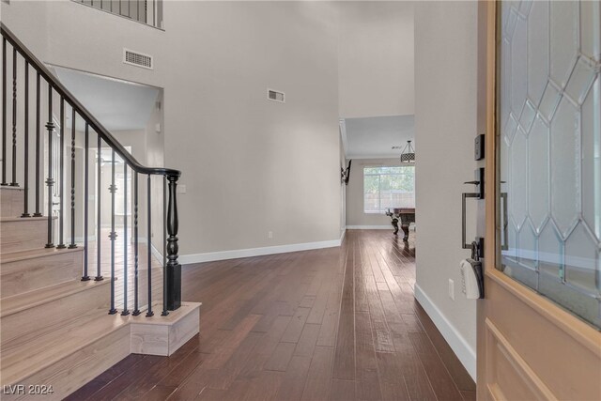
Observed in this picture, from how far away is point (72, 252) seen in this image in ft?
5.86

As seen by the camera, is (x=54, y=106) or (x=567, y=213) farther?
(x=54, y=106)

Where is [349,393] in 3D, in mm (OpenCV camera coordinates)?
(230, 900, 1343)

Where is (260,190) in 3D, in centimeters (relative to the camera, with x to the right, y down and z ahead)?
(-68, -18, 492)

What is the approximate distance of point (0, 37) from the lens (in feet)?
8.24

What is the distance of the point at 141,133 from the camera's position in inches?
271

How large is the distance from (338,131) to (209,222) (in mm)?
3208

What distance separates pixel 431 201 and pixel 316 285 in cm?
156

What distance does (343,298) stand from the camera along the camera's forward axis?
270 centimetres

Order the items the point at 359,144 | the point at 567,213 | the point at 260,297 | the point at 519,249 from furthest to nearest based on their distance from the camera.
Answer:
the point at 359,144
the point at 260,297
the point at 519,249
the point at 567,213

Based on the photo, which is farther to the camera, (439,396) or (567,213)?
(439,396)

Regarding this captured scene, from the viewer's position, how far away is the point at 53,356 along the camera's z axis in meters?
1.26

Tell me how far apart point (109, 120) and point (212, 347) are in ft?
20.4

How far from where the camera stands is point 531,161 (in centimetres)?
72

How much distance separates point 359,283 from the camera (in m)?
3.21

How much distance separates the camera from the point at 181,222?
420 cm

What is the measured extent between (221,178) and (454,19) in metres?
3.64

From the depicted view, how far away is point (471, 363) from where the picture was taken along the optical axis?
1.45 meters

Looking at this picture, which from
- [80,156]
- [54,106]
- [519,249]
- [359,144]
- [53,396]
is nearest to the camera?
[519,249]

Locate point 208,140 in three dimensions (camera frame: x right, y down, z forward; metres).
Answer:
(-1.42, -0.93, 4.42)

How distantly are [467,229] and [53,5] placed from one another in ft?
16.4

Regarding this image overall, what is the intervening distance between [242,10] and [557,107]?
5.29 m

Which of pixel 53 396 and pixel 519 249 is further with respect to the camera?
pixel 53 396
